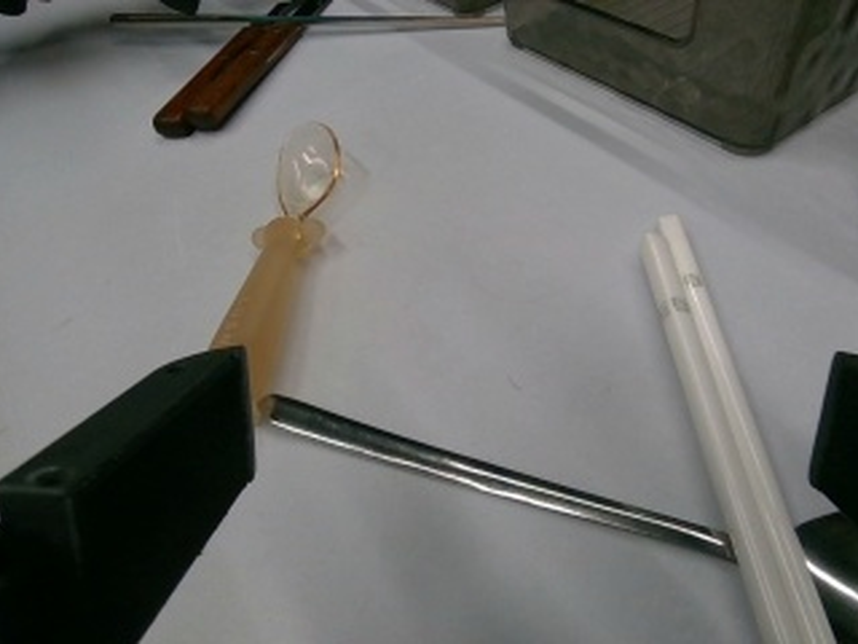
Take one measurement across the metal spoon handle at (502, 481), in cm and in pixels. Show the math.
Actual size ≈ 12.6 cm
Opposite edges: (263, 407), (734, 553)
Apparent size = √((734 - 263)² + (553 - 407)²) = 493 px
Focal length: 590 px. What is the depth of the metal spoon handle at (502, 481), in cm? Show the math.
Depth = focal length × actual size / apparent size = 590 × 12.6 / 493 = 15.1 cm
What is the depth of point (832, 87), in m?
0.213
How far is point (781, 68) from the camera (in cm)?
18.9
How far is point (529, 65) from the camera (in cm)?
27.8
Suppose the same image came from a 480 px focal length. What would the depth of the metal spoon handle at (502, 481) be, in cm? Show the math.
Depth = focal length × actual size / apparent size = 480 × 12.6 / 493 = 12.3 cm
